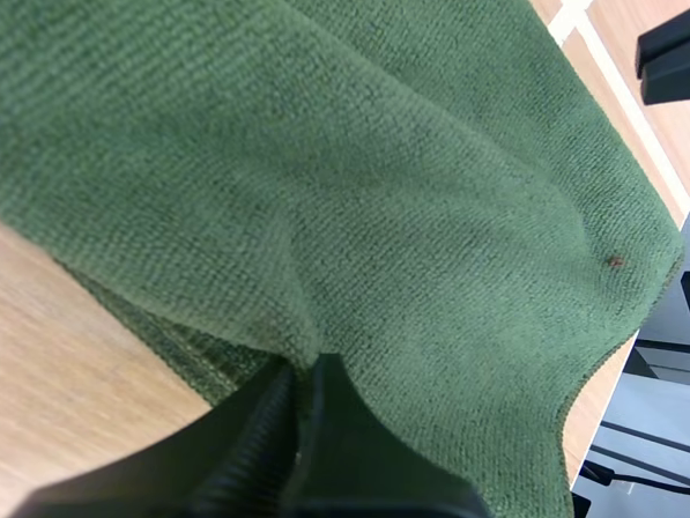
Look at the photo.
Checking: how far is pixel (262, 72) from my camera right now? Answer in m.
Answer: 0.12
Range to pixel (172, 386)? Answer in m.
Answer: 0.12
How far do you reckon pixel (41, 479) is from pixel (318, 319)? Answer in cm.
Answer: 8
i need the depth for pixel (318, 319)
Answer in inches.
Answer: 5
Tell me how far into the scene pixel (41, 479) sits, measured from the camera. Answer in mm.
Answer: 108
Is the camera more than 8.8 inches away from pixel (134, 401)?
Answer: nope
